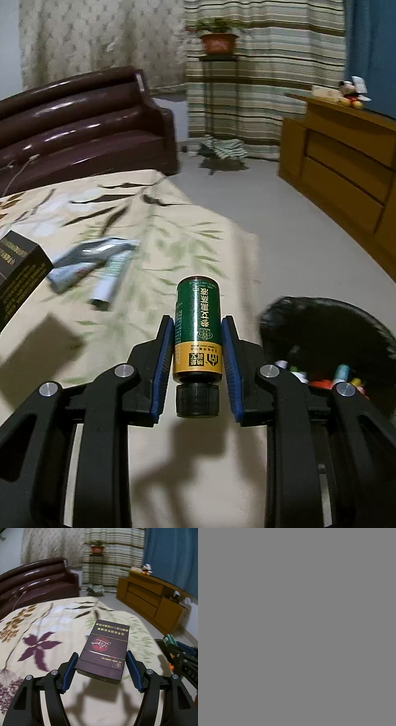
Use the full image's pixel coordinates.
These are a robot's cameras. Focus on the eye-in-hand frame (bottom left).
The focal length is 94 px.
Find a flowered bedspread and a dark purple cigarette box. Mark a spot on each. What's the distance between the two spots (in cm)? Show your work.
Flowered bedspread: pixel (42, 637), depth ≈ 21.8 cm
Dark purple cigarette box: pixel (106, 648), depth ≈ 11.5 cm
Gap across the image ≈ 16.8 cm
Depth gap = 21.8 - 11.5 = 10.3 cm
Total distance = sqrt(gap across the image^2 + depth gap^2) = sqrt(16.8^2 + 10.3^2) = 19.7 cm
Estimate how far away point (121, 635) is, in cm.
12.9
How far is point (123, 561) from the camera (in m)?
1.626
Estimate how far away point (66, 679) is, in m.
0.072
